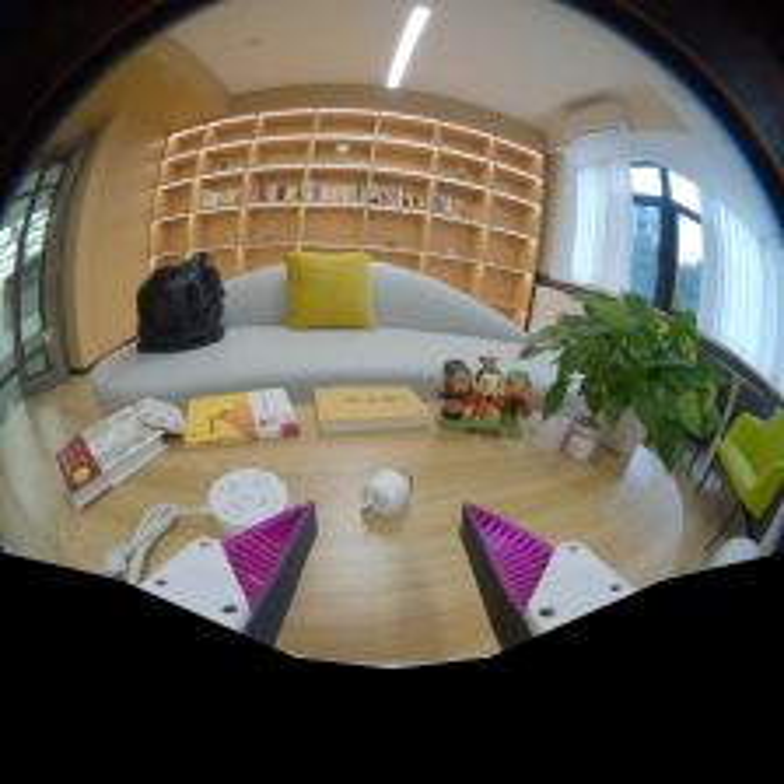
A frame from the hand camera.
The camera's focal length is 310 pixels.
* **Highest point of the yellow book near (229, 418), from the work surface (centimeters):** 1.7
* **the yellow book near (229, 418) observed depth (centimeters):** 47.0
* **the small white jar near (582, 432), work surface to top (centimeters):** 6.8
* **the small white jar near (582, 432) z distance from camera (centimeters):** 47.5
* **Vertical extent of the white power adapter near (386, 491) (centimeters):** 4.9
